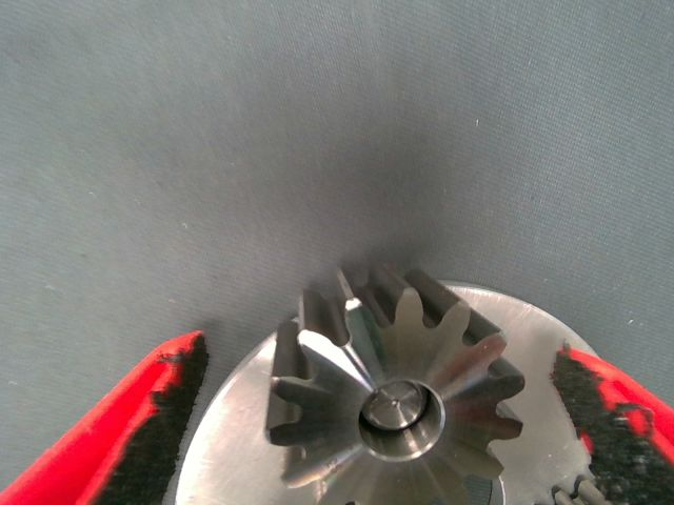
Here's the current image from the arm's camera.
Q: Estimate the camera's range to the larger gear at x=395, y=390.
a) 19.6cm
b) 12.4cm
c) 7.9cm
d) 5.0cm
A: c
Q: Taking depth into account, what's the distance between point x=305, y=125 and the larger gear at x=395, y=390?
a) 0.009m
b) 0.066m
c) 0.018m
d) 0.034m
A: b
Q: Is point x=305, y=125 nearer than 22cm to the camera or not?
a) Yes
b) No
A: a
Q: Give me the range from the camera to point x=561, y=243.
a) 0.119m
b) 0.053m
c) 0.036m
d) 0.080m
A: a
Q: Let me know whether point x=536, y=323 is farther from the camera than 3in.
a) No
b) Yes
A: b
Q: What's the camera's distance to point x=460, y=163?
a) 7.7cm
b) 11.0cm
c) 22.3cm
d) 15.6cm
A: b
